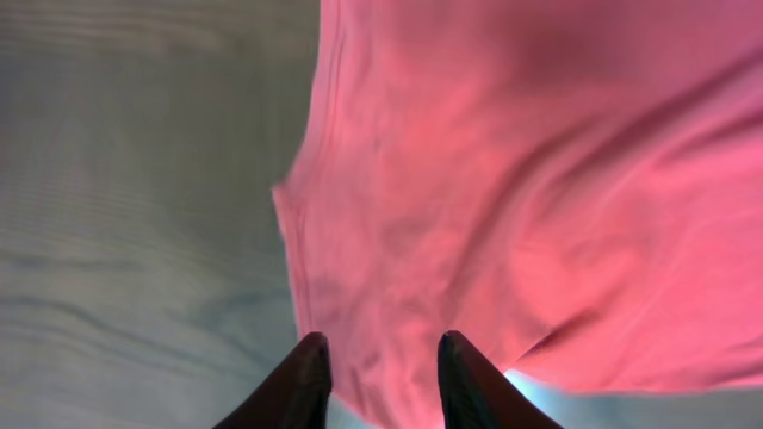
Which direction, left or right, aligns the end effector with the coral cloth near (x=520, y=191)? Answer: right
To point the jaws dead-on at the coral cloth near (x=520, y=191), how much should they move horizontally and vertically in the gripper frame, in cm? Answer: right: 8.8 centimeters and down: 2.3 centimeters
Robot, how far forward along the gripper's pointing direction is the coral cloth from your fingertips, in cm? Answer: about 15.9 centimeters
